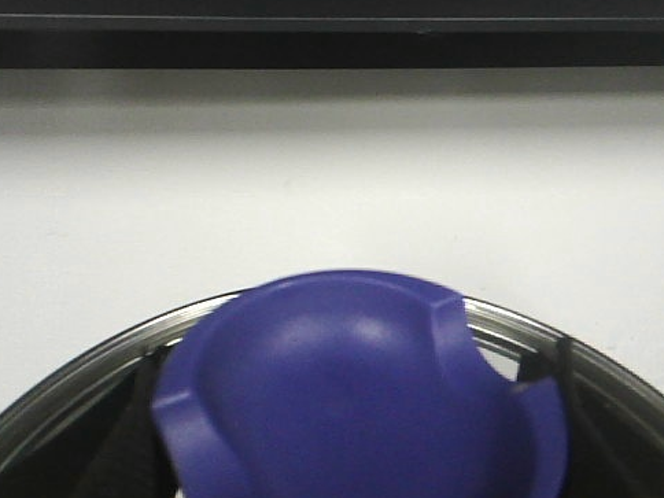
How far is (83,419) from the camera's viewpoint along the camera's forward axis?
89mm

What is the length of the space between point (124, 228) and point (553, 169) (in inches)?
9.87

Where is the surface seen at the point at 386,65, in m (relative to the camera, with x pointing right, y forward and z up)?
(0.025, 0.302, 0.084)

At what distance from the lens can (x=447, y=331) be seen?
11.3 centimetres

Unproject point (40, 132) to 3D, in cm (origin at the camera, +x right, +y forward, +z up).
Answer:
(-15.2, 35.7, 6.1)

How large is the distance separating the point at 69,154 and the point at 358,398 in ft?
0.979

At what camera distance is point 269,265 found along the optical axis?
402mm

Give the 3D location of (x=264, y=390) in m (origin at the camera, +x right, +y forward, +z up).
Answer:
(-0.011, 0.111, -0.023)

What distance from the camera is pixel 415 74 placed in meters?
0.367

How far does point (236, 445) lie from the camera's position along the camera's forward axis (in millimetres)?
101

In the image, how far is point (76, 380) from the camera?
176 mm

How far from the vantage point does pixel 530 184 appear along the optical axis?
39.9 centimetres

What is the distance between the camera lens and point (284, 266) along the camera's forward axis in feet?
1.325

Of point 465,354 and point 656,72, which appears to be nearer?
point 465,354

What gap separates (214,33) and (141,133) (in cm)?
9.9

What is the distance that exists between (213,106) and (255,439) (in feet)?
0.923

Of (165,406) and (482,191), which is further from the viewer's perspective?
(482,191)

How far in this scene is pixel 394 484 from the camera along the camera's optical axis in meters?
0.103

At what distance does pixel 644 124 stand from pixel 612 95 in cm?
2.8

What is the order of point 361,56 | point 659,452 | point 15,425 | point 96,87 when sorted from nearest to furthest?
point 659,452 → point 15,425 → point 361,56 → point 96,87

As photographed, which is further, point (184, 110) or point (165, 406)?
point (184, 110)

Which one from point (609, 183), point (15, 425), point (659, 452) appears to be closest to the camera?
point (659, 452)
